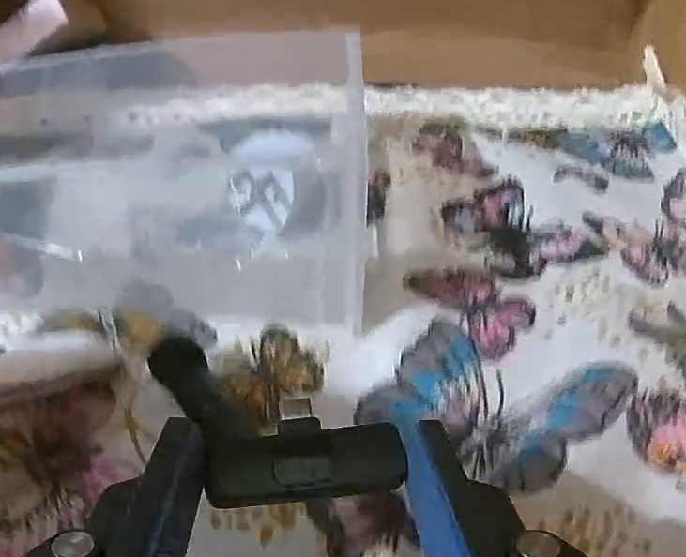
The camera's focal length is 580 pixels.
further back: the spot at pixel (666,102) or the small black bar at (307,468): spot at pixel (666,102)
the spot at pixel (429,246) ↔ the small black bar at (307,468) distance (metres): 0.166
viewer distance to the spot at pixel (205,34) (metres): 0.434
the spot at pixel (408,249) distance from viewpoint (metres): 0.263
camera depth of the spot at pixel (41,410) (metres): 0.189
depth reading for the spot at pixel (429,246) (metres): 0.265
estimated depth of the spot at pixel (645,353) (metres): 0.183
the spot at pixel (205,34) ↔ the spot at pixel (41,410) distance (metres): 0.349
